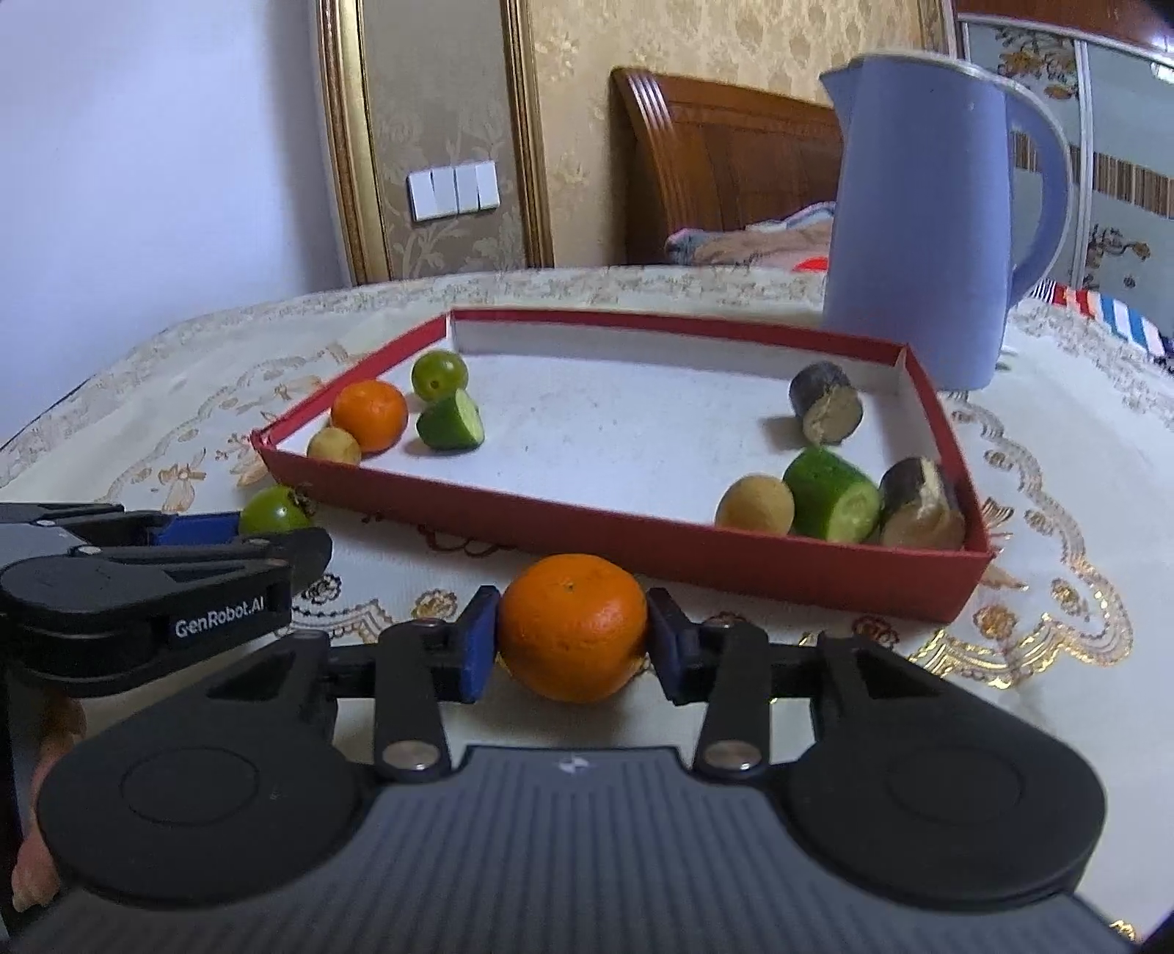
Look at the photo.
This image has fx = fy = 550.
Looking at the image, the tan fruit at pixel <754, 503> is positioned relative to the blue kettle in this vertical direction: down.
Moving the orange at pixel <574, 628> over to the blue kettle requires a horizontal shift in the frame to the right.
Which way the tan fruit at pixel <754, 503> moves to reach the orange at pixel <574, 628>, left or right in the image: left.
